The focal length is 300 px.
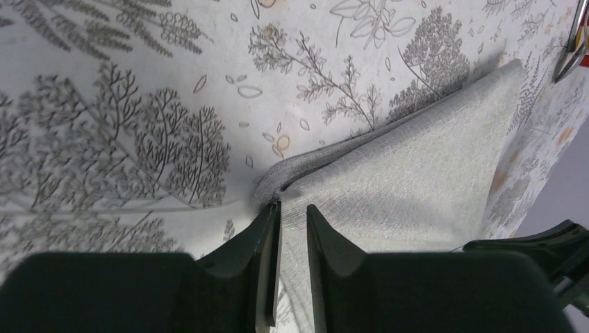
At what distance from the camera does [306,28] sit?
0.412ft

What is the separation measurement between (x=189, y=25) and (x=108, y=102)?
0.036 metres

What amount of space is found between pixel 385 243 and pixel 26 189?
0.232m

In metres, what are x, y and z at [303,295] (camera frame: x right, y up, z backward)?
(0.005, -0.090, -0.214)

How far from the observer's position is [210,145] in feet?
0.401

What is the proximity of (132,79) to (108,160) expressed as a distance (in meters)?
0.029

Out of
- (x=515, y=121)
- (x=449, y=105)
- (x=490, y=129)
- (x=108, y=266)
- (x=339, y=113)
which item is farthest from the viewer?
(x=515, y=121)

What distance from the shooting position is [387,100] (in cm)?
18.0

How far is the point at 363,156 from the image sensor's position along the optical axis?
0.184 meters

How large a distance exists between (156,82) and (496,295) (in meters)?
0.106

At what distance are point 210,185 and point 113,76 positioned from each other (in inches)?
2.19

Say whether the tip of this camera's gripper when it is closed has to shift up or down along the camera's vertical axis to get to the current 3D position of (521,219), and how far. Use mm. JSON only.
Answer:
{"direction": "down", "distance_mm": 92}

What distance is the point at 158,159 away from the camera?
111 millimetres

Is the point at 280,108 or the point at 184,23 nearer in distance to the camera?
the point at 184,23

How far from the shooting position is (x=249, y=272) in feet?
0.208

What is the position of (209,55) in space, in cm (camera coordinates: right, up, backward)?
(-3.1, 4.1, -10.6)

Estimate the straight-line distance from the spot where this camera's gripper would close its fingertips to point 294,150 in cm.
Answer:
2.9

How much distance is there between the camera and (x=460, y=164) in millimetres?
273

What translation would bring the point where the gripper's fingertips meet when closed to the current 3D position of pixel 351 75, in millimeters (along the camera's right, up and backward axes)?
(31, 67, -4)

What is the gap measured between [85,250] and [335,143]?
125 mm

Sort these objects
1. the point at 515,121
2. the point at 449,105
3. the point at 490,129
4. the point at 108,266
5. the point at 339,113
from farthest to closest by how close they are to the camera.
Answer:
1. the point at 515,121
2. the point at 490,129
3. the point at 449,105
4. the point at 339,113
5. the point at 108,266

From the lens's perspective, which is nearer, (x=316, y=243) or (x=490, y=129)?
(x=316, y=243)

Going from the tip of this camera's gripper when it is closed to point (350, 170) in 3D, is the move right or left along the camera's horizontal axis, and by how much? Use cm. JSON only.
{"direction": "right", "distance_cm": 3.5}

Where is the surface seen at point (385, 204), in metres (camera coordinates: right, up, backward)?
(0.068, -0.026, -0.226)

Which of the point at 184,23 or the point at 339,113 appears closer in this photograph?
the point at 184,23

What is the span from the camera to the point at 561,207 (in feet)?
2.170

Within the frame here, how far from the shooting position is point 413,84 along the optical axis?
18.9 cm
